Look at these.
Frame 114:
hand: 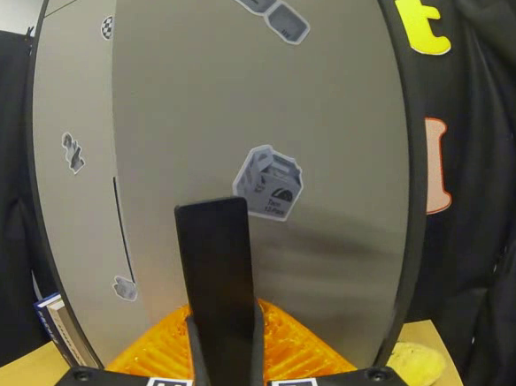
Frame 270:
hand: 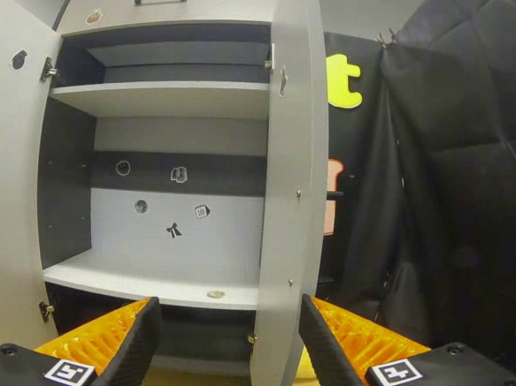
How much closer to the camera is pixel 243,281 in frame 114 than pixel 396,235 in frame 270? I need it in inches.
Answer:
36.9 inches
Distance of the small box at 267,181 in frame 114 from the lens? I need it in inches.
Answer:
6.0 inches
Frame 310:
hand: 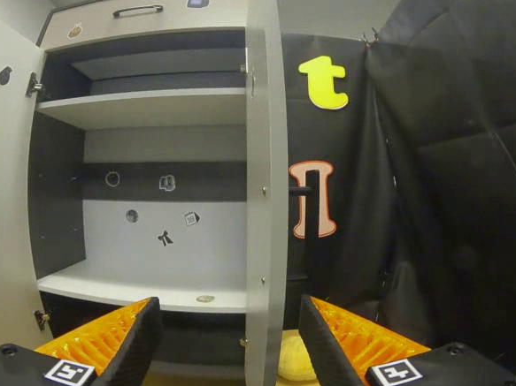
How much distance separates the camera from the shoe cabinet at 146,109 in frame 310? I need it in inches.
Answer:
22.9 inches
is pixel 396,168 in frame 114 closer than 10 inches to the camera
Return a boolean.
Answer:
true
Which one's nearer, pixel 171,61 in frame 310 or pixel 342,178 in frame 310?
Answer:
pixel 171,61 in frame 310
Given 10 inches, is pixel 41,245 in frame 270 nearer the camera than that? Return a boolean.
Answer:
false
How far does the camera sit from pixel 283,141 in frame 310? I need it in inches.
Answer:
8.5 inches
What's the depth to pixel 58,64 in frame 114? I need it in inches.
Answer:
6.3 inches
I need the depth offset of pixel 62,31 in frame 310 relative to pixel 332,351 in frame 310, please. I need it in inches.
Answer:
13.2 inches
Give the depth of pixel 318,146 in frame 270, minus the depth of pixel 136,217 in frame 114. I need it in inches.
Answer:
2.7 inches
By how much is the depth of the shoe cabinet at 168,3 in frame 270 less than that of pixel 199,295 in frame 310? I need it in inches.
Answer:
7.0 inches
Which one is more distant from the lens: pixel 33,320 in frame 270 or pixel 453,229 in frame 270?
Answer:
pixel 453,229 in frame 270
